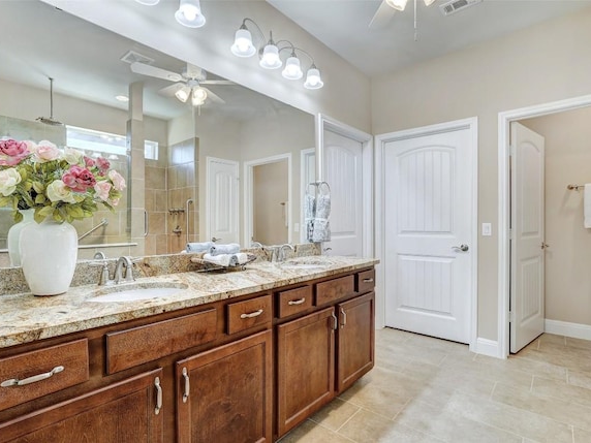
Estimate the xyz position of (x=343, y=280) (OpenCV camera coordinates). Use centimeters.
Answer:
(29, 36, 197)

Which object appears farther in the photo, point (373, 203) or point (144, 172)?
point (373, 203)

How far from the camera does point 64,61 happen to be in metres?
1.42

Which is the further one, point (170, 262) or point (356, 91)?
point (356, 91)

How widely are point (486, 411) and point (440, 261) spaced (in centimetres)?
140

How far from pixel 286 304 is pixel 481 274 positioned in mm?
2072

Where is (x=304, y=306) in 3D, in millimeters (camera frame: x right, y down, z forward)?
(47, 441, 1691)

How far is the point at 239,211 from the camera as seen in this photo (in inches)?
84.0

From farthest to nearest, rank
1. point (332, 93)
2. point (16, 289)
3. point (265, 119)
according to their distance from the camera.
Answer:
1. point (332, 93)
2. point (265, 119)
3. point (16, 289)

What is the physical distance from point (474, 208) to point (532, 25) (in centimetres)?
149

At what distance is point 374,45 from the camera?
282cm

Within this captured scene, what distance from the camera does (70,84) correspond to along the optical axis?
1421 millimetres

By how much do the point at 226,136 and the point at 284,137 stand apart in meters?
0.54

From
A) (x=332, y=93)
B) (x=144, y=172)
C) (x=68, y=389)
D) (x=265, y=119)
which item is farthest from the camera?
(x=332, y=93)

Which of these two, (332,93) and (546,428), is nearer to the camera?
(546,428)

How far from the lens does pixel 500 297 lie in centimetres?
270

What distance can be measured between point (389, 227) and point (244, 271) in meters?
2.01

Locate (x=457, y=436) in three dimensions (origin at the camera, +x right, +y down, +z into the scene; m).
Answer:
(0.86, 1.14, 1.72)

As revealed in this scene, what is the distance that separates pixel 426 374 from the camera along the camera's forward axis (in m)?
2.40

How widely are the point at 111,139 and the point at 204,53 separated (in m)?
0.79

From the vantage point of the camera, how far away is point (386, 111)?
3.35 m

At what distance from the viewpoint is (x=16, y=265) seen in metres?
1.26

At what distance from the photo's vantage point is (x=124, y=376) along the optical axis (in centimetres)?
103
